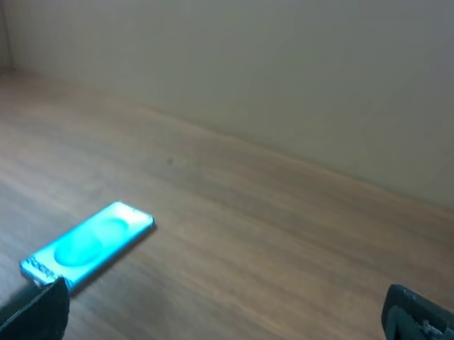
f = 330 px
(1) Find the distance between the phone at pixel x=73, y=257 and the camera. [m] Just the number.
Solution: 0.351
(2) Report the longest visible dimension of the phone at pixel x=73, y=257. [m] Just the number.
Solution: 0.145
